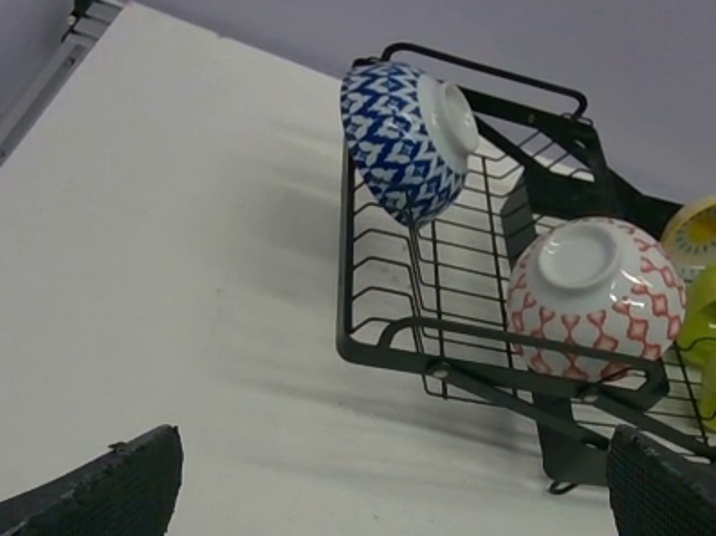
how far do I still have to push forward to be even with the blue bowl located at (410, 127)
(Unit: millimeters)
The axial distance from the jaws to the blue bowl located at (410, 127) is 317 millimeters.
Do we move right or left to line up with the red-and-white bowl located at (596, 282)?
In this image, the red-and-white bowl located at (596, 282) sits on the gripper's right.
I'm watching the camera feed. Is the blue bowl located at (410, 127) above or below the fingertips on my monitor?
In the camera image, the blue bowl located at (410, 127) is above the fingertips.
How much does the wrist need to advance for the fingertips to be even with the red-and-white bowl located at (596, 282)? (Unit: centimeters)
In the gripper's forward direction, the gap from the tips to the red-and-white bowl located at (596, 282) measures 22.4 centimeters.
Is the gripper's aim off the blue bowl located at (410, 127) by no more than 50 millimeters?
No.
